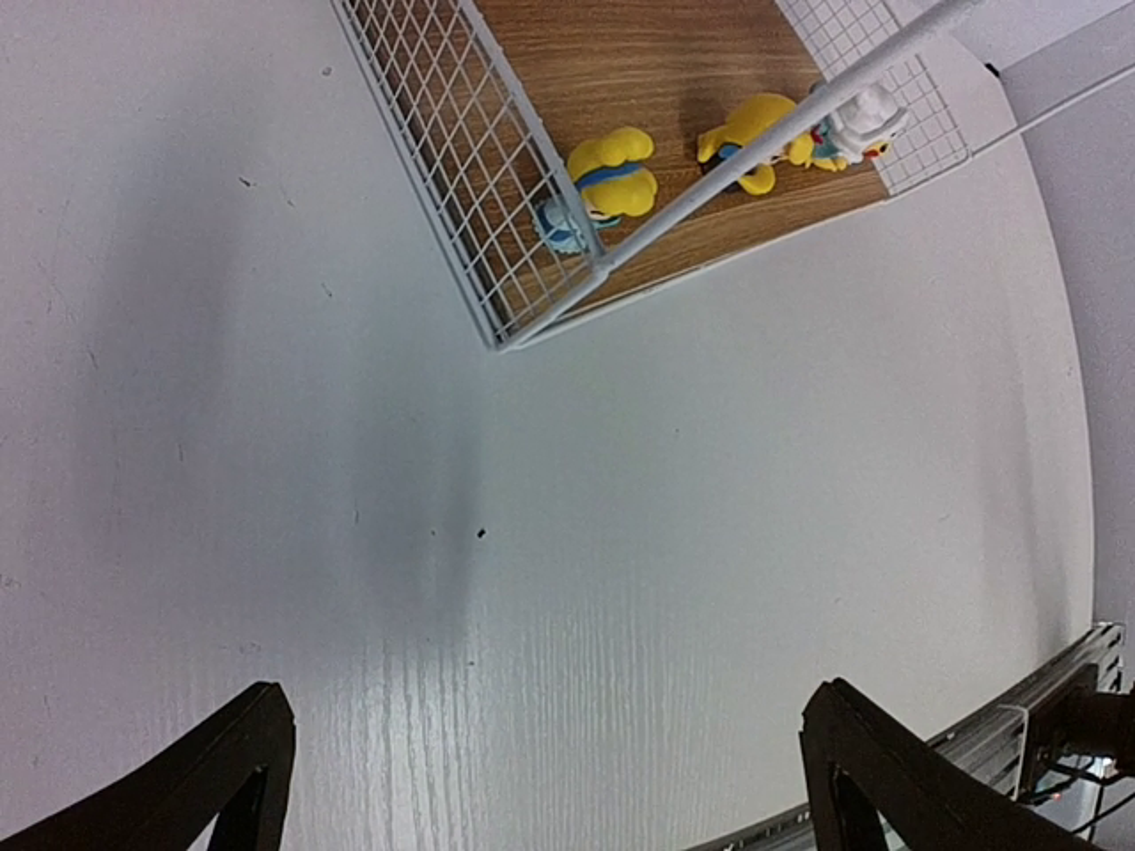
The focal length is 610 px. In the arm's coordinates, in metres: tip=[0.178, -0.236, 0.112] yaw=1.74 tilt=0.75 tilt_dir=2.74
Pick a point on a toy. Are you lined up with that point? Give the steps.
Toy: pixel (616, 187)
Going straight down, the gripper lands at: (400, 620)
Offset right in the image ≈ 0.049 m
Offset up in the image ≈ 0.140 m
Image right, in the arm's axes = (cos(yaw), sin(yaw)) = (cos(1.74), sin(1.74)) = (-0.168, 0.986)
Image up, in the arm's axes = (-sin(yaw), cos(yaw)) = (-0.986, -0.168)
Move = offset right · image right + offset up · image up = 0.049 · (-0.168, 0.986) + 0.140 · (-0.986, -0.168) = (-0.146, 0.025) m
New position = tip + move = (0.178, -0.236) + (-0.146, 0.025) = (0.032, -0.211) m
Length of the move = √((-0.146)² + 0.025²) = 0.148 m
Lined up (within 0.02 m)? 0.148 ≥ 0.02, so no
